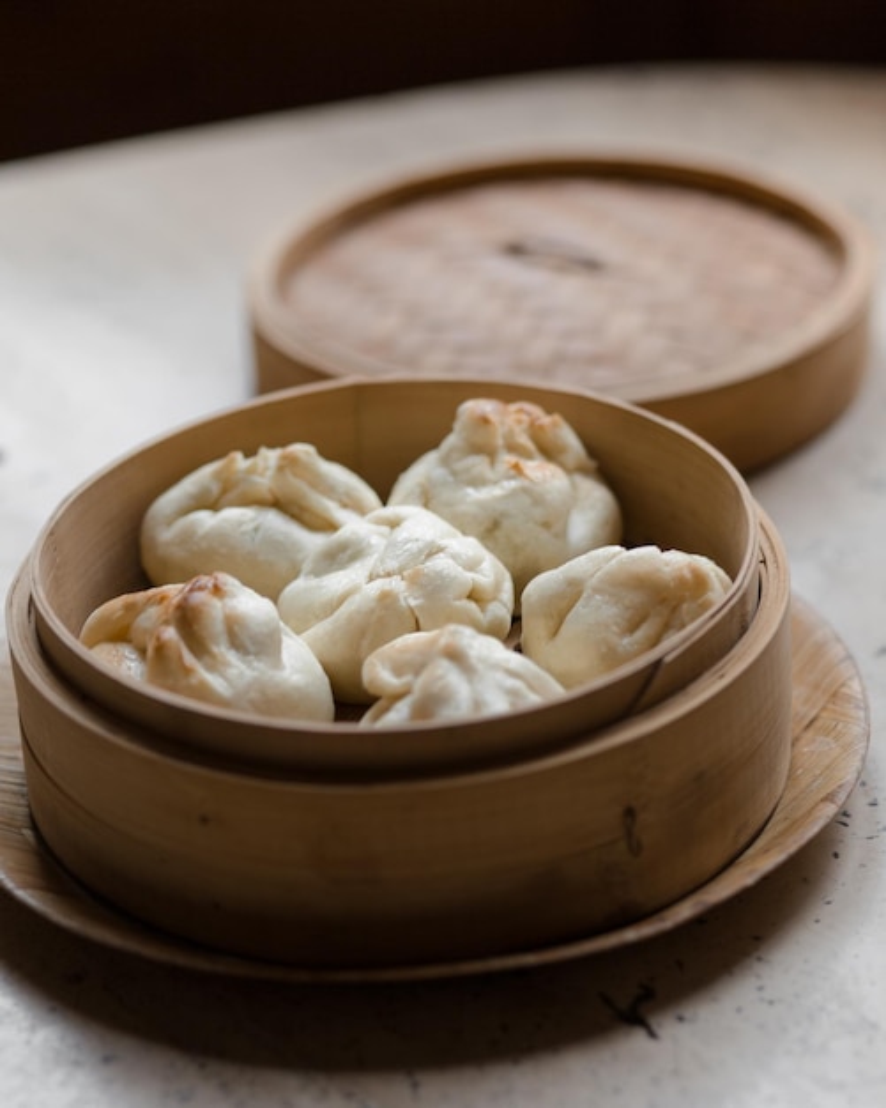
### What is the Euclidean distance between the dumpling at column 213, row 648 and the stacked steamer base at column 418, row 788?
8.0 centimetres.

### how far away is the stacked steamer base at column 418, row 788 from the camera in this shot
56.8 centimetres.

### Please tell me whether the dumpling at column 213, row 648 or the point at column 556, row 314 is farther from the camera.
The point at column 556, row 314.

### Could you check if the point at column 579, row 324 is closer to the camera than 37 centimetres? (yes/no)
No.

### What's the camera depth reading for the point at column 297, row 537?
70.3 centimetres.

